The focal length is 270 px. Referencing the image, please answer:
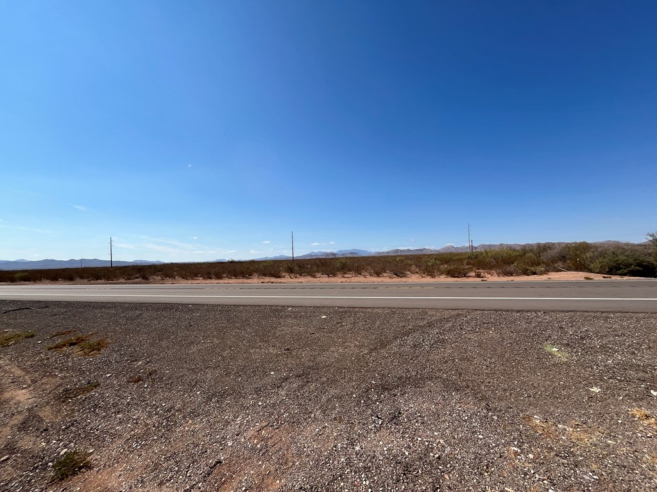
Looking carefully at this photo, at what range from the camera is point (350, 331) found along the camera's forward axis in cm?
602

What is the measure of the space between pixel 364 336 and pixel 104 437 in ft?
13.7

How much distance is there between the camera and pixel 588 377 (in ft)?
11.8

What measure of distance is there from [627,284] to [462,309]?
30.4ft

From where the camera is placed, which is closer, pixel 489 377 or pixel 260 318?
pixel 489 377

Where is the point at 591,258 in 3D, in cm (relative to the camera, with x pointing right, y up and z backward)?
(1806, -86, -1862)

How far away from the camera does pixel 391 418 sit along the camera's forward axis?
2957 mm

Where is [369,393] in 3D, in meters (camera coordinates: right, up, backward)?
(0.52, -1.89, -3.47)

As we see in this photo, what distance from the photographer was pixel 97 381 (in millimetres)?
4254

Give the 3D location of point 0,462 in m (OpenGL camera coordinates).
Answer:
(-3.14, -2.09, -2.61)

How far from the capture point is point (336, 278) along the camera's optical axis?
20.0m

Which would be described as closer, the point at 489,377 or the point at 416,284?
the point at 489,377

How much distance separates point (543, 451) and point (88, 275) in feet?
131

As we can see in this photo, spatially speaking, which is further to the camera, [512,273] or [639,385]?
[512,273]

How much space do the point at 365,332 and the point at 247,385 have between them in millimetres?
2792

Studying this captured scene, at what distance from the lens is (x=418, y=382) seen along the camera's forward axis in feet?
12.1

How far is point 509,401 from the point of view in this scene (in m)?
3.16

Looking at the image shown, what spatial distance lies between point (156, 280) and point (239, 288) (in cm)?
1413

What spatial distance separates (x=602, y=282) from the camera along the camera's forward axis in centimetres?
1211

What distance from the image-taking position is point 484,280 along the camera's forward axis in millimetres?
14508

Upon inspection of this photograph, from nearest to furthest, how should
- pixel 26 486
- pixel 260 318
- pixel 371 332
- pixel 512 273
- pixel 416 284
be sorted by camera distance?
pixel 26 486 < pixel 371 332 < pixel 260 318 < pixel 416 284 < pixel 512 273

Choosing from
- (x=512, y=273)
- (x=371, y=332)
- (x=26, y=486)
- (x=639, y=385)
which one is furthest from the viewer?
(x=512, y=273)
